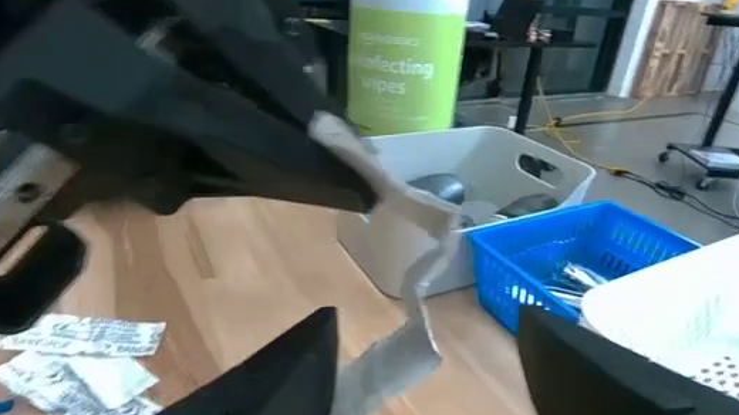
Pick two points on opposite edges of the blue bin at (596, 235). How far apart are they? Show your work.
True size: about 15.8 cm
Edge pixels: (478, 284), (685, 239)
Size in pixels = sqrt((685 - 478)^2 + (284 - 239)^2) = 212 px
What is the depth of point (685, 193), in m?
2.764
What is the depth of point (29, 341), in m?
0.262
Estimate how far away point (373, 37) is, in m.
0.405
